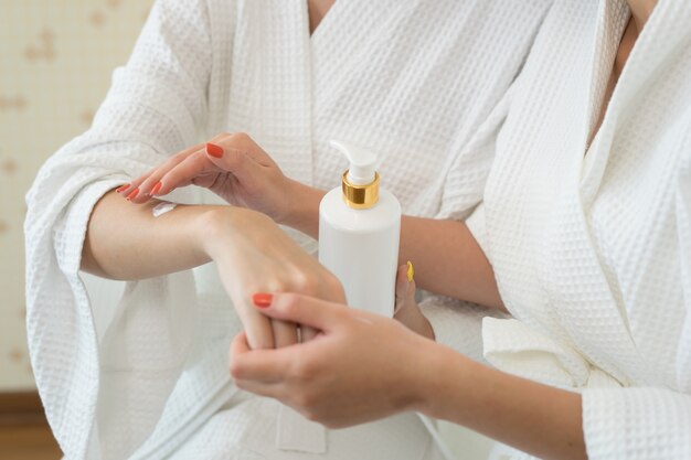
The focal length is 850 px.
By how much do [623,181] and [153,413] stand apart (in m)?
0.63

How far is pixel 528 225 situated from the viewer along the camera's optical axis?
1.02 m

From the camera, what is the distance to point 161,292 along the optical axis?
3.47 feet

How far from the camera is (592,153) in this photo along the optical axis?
3.09ft

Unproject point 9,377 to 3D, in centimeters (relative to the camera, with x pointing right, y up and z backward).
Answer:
(-73, -32, -185)

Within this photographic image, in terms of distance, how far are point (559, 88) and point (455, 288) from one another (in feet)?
0.93

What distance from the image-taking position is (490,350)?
38.3 inches

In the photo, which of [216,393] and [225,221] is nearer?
[225,221]

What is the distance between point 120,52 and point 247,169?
78cm

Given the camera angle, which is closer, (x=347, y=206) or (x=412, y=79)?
(x=347, y=206)

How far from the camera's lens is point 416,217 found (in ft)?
3.56

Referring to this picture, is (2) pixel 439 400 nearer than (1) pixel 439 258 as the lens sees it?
Yes

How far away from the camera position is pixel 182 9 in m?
1.11

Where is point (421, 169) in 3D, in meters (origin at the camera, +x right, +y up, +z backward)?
(0.10, 0.08, -1.12)

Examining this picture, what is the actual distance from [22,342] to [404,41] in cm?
114

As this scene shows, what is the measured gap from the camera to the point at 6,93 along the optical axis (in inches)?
63.0

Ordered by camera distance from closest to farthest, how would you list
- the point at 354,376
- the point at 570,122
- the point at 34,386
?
1. the point at 354,376
2. the point at 570,122
3. the point at 34,386

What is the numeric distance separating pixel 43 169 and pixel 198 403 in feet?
1.16

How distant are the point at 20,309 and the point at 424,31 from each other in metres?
1.11

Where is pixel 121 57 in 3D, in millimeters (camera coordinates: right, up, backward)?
(-425, 327, -1614)

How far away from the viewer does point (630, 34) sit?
1.02 metres

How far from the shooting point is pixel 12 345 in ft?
5.96

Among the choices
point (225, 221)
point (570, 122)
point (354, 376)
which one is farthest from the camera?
point (570, 122)
